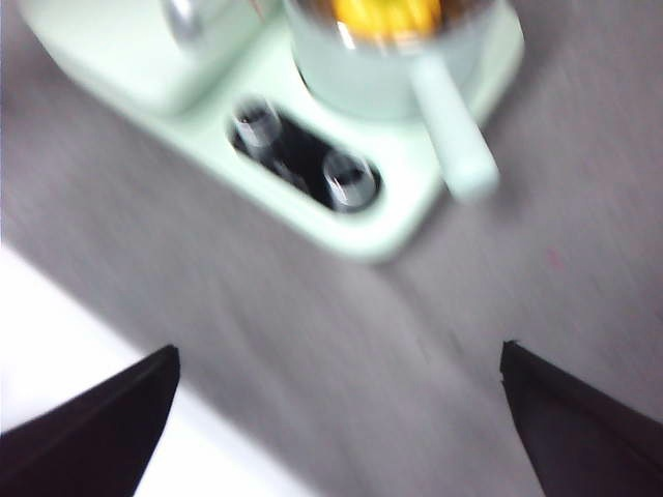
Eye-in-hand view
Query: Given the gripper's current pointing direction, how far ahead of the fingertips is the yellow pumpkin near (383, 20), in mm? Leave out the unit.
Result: 273
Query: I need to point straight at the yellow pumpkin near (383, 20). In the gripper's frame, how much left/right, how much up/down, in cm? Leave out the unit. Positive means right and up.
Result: (3.2, 10.3)
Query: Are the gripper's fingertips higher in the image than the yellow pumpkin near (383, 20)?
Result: no
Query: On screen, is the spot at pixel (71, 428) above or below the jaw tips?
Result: below
